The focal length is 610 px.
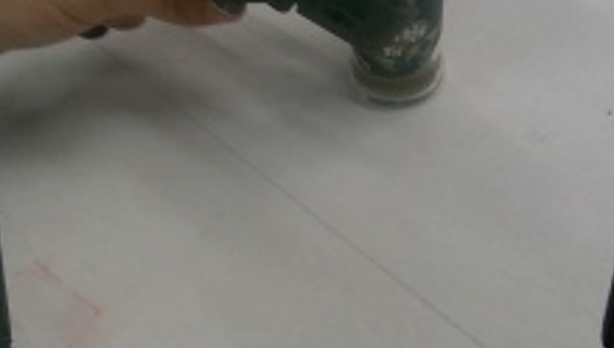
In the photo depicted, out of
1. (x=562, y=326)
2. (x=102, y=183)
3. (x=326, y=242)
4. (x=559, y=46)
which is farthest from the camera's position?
(x=559, y=46)

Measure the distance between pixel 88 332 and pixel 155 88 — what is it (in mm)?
128

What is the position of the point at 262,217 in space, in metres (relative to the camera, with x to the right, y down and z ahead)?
(-0.018, 0.017, 0.243)

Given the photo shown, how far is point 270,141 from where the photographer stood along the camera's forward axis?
26.8 cm

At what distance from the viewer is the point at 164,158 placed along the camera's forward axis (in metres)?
0.269

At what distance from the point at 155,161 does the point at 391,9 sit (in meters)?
0.119

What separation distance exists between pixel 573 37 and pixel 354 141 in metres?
0.113

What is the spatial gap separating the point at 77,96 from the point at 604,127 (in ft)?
0.785

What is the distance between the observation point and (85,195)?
0.855ft

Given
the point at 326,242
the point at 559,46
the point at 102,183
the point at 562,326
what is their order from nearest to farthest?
1. the point at 562,326
2. the point at 326,242
3. the point at 102,183
4. the point at 559,46

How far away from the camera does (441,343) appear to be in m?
0.205

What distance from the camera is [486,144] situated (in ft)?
0.836

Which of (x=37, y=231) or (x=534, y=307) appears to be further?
(x=37, y=231)

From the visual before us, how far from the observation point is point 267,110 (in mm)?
280

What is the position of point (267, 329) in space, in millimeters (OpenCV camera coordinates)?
(-14, 55, 213)

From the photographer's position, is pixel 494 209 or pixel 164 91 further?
pixel 164 91

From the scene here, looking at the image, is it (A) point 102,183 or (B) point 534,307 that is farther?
(A) point 102,183

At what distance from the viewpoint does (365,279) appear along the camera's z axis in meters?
0.222

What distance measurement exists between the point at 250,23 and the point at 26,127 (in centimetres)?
12.6

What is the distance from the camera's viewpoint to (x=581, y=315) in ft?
0.678

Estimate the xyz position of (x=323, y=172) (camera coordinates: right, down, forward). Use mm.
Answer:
(6, 0, 254)

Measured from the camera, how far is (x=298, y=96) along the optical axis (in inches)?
11.15

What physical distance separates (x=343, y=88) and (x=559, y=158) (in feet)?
0.312
